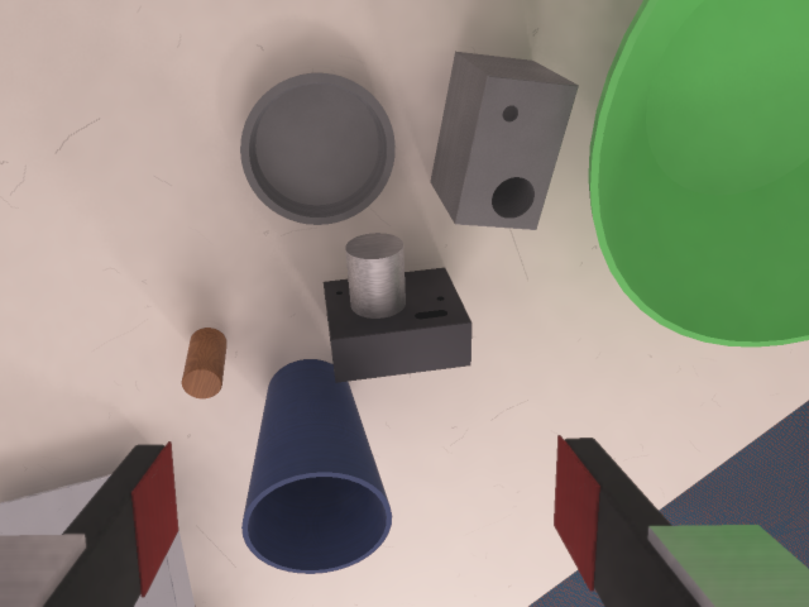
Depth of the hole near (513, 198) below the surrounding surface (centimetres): 2.9 cm
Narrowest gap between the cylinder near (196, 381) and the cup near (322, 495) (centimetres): 3.2 cm
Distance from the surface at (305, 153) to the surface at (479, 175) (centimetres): 9.5 cm
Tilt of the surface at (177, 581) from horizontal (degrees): 88 deg
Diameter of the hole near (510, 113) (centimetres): 0.7 cm
